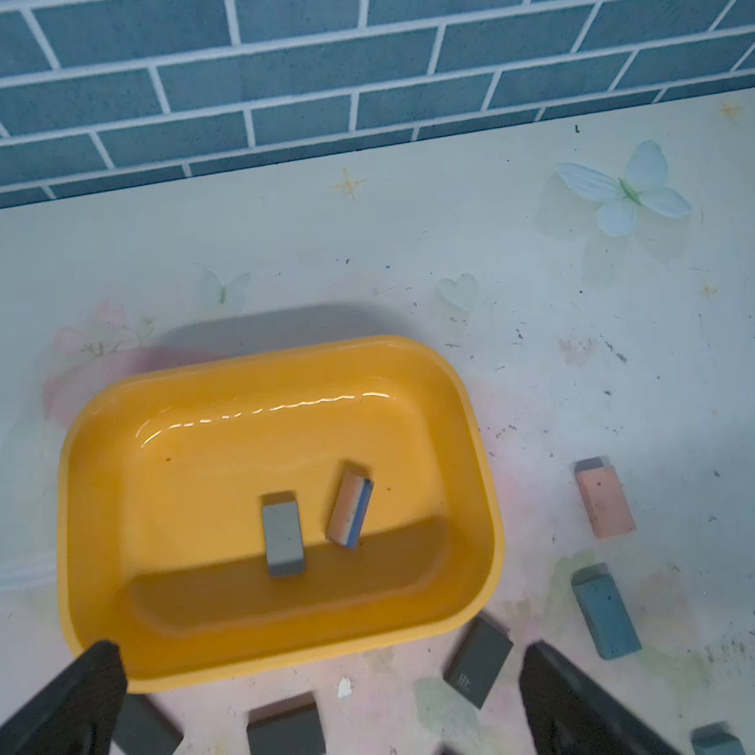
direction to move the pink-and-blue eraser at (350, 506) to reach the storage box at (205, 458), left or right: left
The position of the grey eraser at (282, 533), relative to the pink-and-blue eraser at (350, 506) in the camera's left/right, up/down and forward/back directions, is 44 millimeters left, 16 millimeters down and 2 millimeters back.
